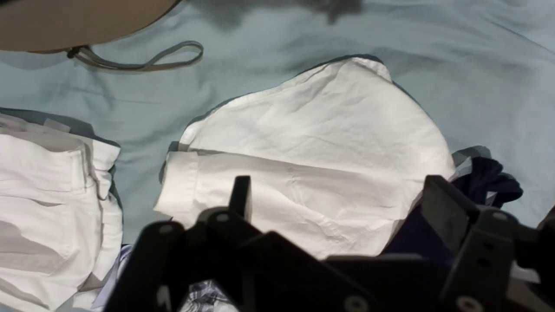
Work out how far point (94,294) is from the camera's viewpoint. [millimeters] roughly 508 millimeters
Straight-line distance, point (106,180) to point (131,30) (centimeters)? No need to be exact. roughly 20 centimeters
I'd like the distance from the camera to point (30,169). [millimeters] roughly 369 millimeters
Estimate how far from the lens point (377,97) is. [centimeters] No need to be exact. roughly 39 centimeters
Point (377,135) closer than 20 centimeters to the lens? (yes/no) no
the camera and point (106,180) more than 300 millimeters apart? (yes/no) yes
